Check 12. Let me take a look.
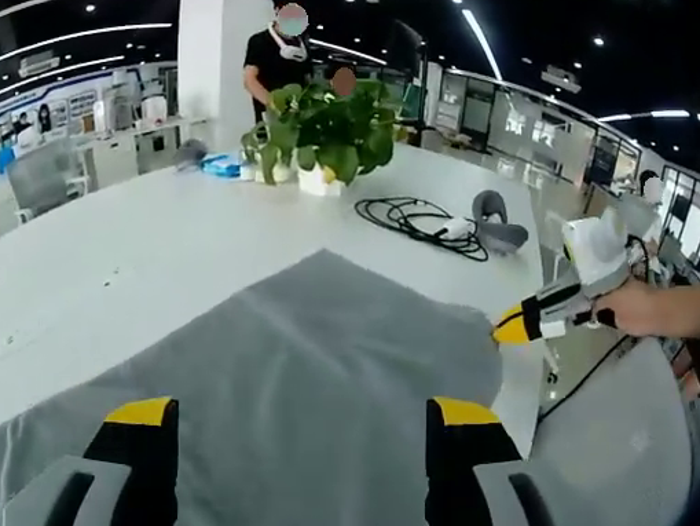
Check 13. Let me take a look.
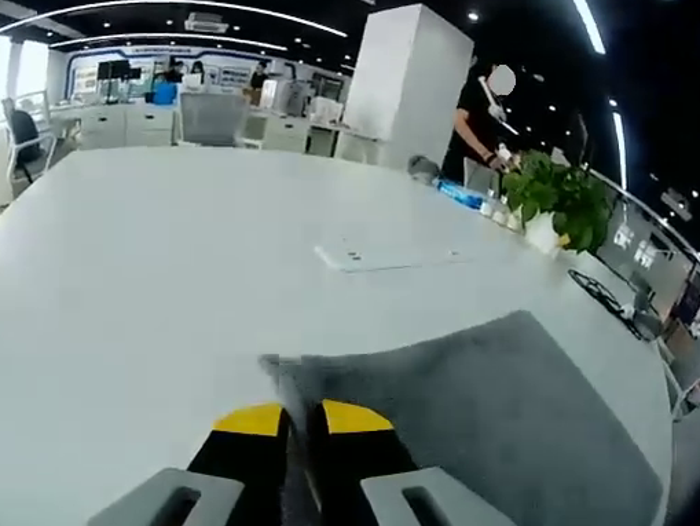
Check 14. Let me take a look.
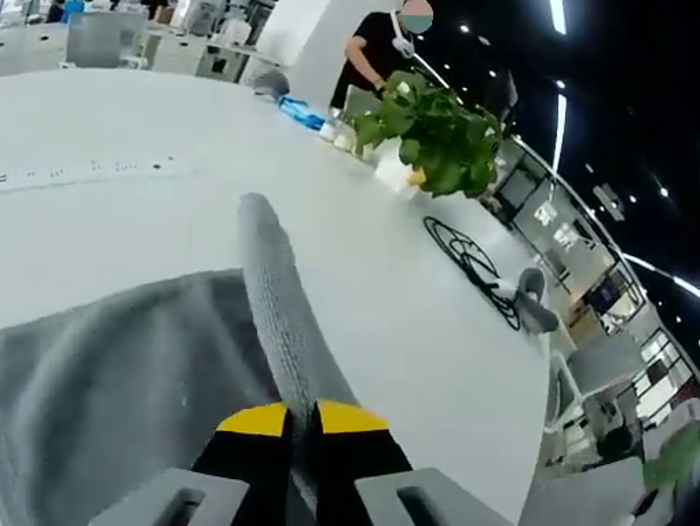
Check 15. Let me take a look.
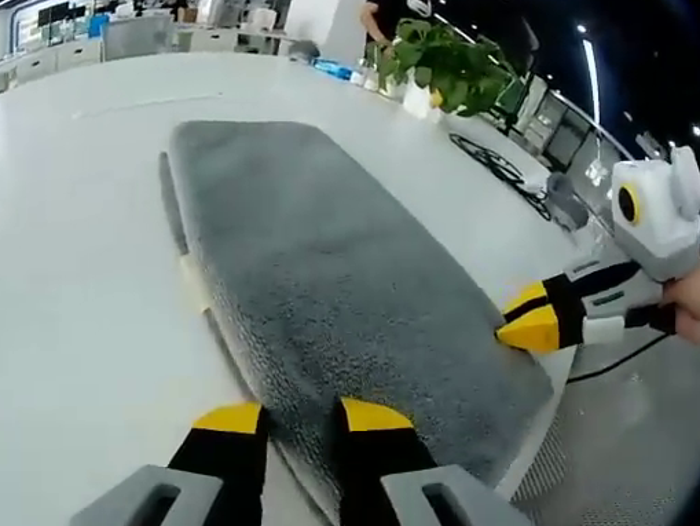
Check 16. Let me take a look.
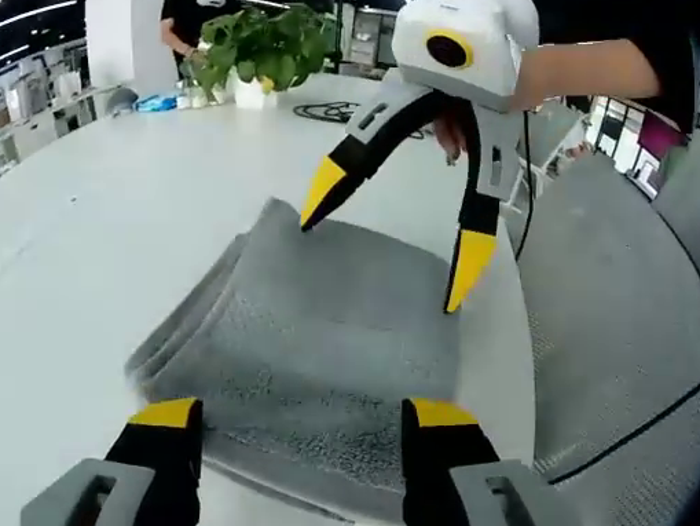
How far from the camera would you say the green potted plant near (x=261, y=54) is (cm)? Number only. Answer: 51.8
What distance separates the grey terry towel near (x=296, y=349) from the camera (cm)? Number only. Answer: 17.3
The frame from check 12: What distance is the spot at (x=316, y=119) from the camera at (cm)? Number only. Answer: 56.8
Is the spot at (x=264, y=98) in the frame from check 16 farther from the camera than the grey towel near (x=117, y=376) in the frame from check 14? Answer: yes
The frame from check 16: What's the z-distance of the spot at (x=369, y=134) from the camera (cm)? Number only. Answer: 17.7
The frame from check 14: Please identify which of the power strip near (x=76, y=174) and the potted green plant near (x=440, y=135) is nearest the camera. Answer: power strip
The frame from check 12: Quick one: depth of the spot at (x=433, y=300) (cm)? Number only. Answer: 41.7
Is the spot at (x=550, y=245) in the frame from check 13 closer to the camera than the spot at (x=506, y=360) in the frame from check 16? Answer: no
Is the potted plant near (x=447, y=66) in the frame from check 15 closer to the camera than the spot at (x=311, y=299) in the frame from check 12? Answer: no
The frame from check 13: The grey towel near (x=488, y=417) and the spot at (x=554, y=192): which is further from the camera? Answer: spot at (x=554, y=192)
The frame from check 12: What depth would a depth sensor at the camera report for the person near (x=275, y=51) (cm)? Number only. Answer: 121.7
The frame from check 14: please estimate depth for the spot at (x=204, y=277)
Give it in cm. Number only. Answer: 21.2
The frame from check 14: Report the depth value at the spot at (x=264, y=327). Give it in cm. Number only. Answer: 12.3
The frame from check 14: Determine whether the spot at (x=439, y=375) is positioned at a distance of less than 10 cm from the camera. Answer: no
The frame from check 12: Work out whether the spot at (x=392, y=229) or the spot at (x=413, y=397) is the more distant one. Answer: spot at (x=392, y=229)
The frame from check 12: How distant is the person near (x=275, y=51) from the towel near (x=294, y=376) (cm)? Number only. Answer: 159.0
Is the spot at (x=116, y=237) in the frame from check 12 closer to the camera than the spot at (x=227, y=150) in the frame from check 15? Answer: no
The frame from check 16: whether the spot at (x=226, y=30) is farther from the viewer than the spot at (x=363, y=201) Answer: yes
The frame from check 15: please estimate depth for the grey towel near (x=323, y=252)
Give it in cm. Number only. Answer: 17.1
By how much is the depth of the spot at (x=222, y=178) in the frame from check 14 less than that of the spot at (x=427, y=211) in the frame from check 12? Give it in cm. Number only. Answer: 38.3
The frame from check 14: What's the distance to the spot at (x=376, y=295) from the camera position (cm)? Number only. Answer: 32.9
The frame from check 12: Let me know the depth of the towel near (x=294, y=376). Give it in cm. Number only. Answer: 27.7
